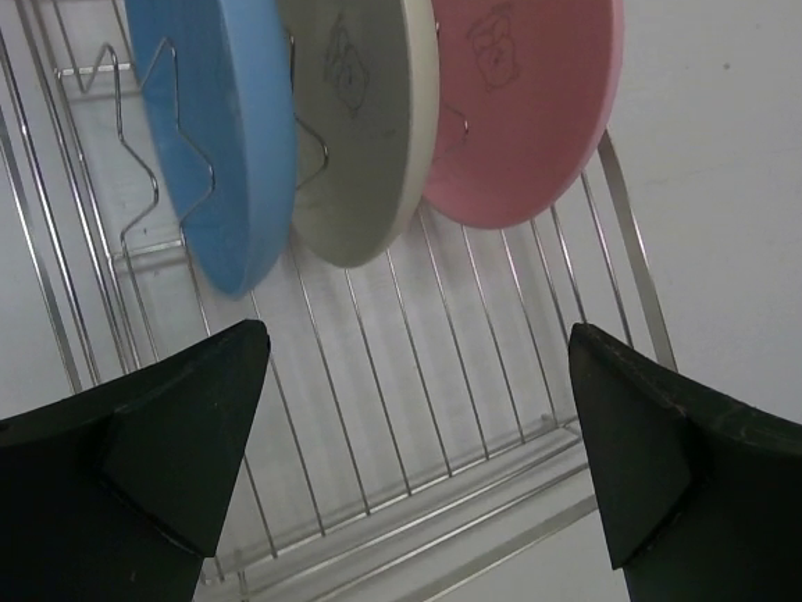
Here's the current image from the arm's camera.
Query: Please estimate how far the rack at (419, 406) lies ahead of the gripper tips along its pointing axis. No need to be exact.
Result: Approximately 9cm.
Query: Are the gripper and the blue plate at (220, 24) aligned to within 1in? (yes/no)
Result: No
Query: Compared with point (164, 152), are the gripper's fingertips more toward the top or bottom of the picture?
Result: Bottom.
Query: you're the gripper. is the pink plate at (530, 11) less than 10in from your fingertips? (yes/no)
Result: Yes
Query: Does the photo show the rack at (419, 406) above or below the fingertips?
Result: Below.
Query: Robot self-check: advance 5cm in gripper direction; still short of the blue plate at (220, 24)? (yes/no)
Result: Yes
